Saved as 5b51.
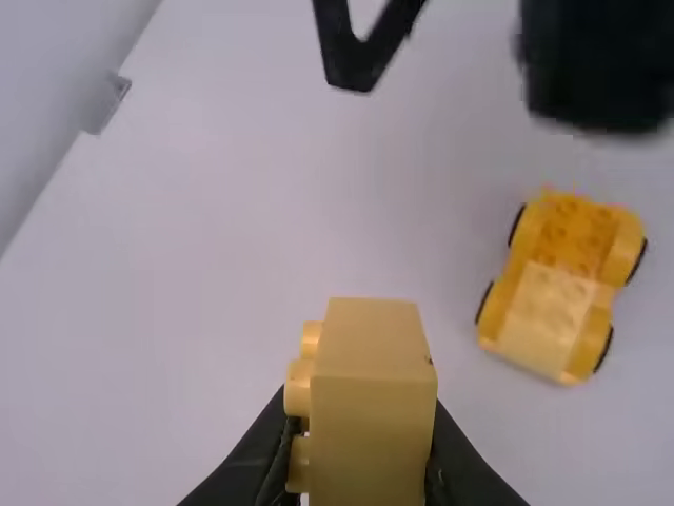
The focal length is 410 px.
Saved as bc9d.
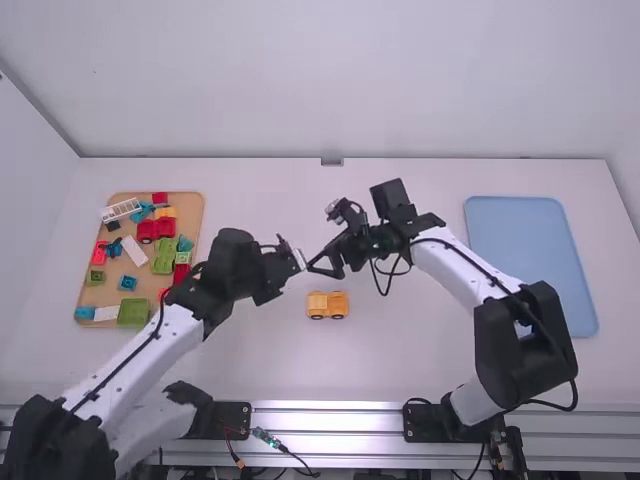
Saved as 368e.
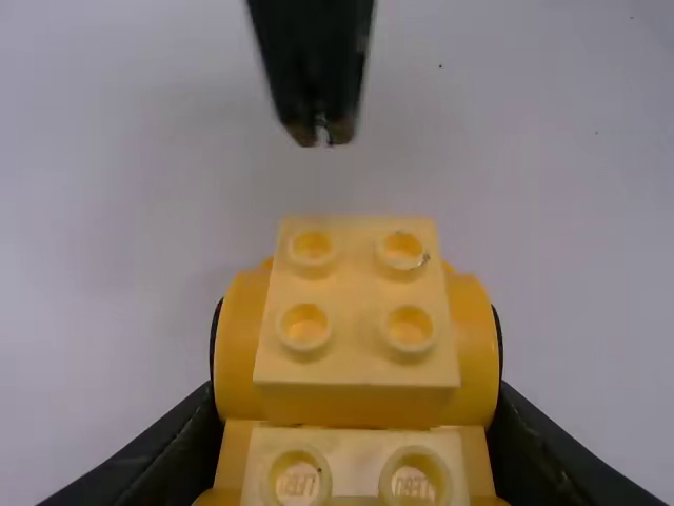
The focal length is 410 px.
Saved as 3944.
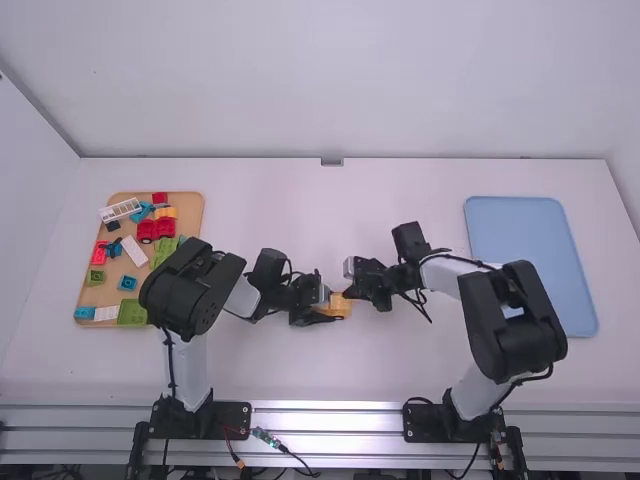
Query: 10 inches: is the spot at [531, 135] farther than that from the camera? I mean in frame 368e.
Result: No
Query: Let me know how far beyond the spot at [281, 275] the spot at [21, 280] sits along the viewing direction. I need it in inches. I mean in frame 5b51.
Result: Something like 3.5 inches.
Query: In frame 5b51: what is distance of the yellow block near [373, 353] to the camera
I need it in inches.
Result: Approximately 2.6 inches.
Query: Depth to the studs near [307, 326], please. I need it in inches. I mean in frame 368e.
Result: 2.7 inches from the camera.
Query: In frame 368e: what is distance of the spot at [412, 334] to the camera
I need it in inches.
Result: 2.7 inches.
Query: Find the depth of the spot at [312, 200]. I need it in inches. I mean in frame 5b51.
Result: Around 11.6 inches.
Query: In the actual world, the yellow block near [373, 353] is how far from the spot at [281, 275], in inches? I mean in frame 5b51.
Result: Close to 8.8 inches.
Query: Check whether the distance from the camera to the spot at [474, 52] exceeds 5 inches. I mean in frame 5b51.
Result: Yes
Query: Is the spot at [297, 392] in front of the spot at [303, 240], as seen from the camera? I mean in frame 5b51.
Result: Yes
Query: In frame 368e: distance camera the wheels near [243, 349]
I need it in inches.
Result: Roughly 3.0 inches from the viewpoint.
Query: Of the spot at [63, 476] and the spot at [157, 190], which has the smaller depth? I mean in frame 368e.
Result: The closer one is the spot at [63, 476].
